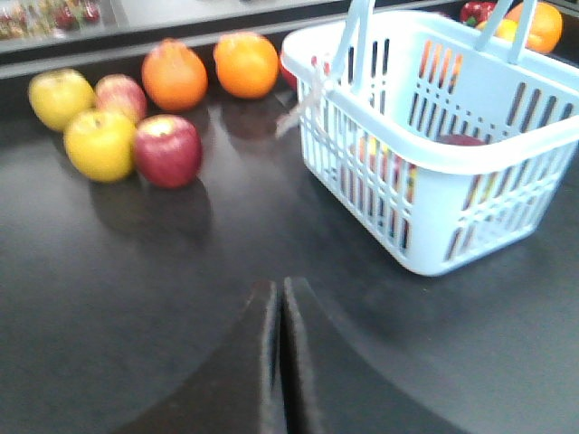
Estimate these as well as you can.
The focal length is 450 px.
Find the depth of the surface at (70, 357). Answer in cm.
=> ~35.9 centimetres
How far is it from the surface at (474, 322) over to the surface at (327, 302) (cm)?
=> ~12.1 centimetres
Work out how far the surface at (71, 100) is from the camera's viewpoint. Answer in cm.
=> ~60.7 centimetres
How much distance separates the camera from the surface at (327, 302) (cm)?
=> ~39.0 centimetres
